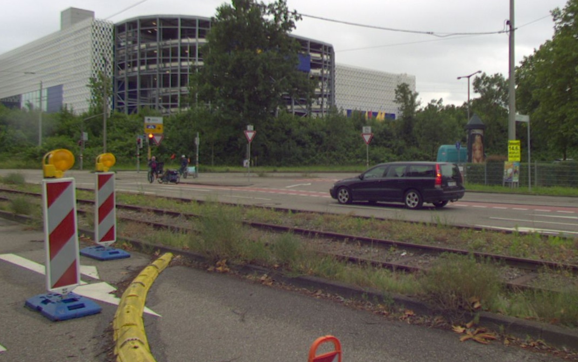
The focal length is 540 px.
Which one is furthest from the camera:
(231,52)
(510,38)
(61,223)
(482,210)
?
(231,52)

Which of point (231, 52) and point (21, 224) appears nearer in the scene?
point (21, 224)

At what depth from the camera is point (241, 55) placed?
65040 mm

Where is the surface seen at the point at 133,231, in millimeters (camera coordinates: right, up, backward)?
(-3087, -969, -11322)

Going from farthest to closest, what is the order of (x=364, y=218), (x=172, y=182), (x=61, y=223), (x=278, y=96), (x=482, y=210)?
(x=278, y=96), (x=172, y=182), (x=482, y=210), (x=364, y=218), (x=61, y=223)

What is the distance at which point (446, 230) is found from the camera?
1089 centimetres

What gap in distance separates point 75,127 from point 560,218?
67780 mm

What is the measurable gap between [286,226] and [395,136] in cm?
6530

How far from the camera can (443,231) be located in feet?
35.4

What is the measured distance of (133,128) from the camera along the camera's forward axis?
71.8m

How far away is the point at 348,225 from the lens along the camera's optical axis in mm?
11554

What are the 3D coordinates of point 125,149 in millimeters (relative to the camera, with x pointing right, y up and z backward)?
(-19363, 3771, -66706)

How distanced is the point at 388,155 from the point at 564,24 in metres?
37.1

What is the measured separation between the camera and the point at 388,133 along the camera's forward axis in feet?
251

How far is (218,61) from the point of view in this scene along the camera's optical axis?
6700 centimetres

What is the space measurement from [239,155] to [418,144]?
25521mm

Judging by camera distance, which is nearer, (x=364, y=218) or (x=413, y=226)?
(x=413, y=226)

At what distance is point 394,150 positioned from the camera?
241 feet

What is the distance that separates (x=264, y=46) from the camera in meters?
65.7

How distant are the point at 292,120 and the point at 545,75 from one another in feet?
146

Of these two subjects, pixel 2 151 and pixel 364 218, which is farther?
pixel 2 151

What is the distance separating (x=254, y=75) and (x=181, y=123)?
17867 mm

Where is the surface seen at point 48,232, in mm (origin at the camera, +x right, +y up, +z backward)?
(-4827, -993, -11589)
